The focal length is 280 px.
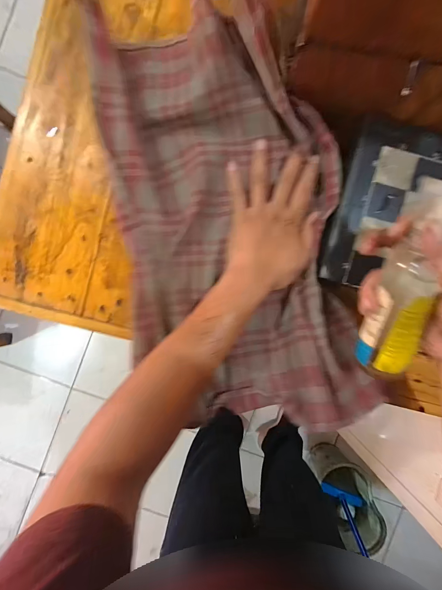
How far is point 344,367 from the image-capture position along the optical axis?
0.337 metres

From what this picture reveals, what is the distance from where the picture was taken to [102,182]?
1.164 feet

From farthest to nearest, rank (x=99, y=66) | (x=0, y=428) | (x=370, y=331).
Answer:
(x=0, y=428), (x=99, y=66), (x=370, y=331)

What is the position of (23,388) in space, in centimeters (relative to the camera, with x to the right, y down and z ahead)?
(-84.8, 40.3, 120.0)

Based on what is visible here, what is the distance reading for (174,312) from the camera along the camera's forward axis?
34.0 cm

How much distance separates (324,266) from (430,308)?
11.3 centimetres

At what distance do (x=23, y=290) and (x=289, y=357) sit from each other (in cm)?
34.6

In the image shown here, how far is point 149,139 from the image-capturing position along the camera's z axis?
344 mm

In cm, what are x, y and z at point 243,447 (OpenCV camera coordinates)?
(9.7, 65.7, 120.0)

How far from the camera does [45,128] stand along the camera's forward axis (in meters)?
0.353

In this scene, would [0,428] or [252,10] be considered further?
[0,428]

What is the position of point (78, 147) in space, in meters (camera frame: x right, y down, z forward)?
(-0.179, -0.184, 0.356)

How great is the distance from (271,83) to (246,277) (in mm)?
209

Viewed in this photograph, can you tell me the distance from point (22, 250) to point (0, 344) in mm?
1060

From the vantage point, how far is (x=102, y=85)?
0.301m

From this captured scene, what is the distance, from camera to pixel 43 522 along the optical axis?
0.197m

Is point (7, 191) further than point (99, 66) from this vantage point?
Yes

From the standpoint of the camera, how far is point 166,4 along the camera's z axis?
13.93 inches

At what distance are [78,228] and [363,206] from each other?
340 mm

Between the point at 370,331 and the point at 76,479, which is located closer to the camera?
the point at 76,479

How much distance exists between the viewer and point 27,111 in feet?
1.156

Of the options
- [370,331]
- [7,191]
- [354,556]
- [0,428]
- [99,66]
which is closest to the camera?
[370,331]

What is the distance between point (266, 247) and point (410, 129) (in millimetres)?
198
